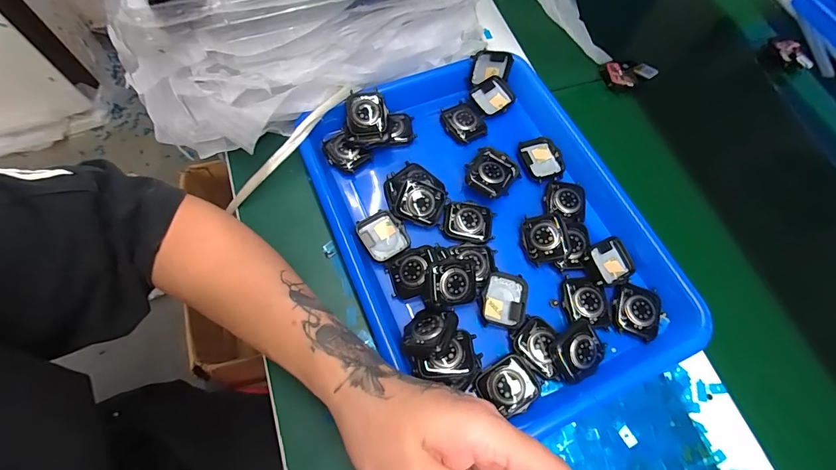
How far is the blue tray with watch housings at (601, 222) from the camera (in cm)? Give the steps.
Edges: (384, 83), (570, 421)
True size ≈ 34.1 cm
Size in the image = √((570 − 384)² + (421 − 83)²) = 386 px
Focal length ≈ 380 px
Depth = focal length × true size ÷ size in the image = 380 × 34.1 ÷ 386 = 33.6 cm
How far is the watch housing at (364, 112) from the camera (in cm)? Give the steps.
Edges: (366, 91), (366, 140)
True size ≈ 4.7 cm
Size in the image = 140 − 91 = 49 px
Depth = focal length × true size ÷ size in the image = 380 × 4.7 ÷ 49 = 36.4 cm
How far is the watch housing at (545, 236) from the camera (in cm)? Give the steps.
Edges: (544, 214), (544, 263)
True size ≈ 4.3 cm
Size in the image = 263 − 214 = 49 px
Depth = focal length × true size ÷ size in the image = 380 × 4.3 ÷ 49 = 33.3 cm
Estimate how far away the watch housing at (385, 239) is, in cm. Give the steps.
Edges: (369, 216), (393, 257)
True size ≈ 4.1 cm
Size in the image = √((393 − 369)² + (257 − 216)²) = 48 px
Depth = focal length × true size ÷ size in the image = 380 × 4.1 ÷ 48 = 32.5 cm
